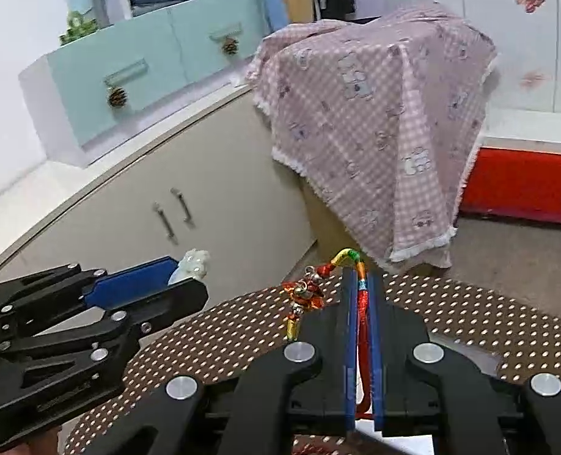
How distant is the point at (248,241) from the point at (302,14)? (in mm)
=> Just about 778 millimeters.
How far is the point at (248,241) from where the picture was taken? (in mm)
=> That's 1188 millimeters.
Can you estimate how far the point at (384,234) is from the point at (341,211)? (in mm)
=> Close to 158 millimeters.
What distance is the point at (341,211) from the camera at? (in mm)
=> The depth is 1189 millimeters.
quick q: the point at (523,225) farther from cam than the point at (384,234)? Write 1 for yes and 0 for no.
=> 1
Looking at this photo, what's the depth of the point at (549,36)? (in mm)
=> Depth: 1038 millimeters.
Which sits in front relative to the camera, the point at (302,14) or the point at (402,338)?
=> The nearer one is the point at (402,338).
